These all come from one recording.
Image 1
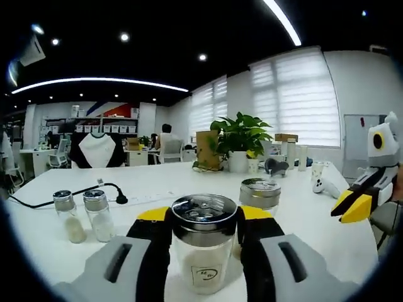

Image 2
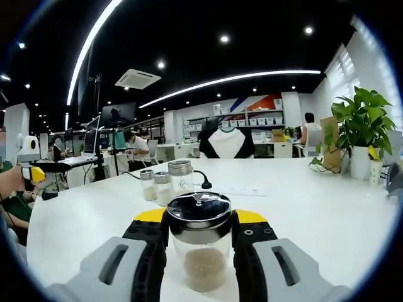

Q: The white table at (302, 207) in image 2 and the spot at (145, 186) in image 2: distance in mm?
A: 430
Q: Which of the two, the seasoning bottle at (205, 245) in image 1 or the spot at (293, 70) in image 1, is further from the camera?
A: spot at (293, 70) in image 1
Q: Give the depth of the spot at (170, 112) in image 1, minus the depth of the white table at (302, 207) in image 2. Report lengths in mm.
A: 5321
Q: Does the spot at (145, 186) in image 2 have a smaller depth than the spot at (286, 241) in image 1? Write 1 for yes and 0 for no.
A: 0
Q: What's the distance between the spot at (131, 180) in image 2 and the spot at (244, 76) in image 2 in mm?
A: 3617
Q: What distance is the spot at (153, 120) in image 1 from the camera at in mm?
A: 4925
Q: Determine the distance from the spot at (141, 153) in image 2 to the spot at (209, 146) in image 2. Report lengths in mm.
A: 1659
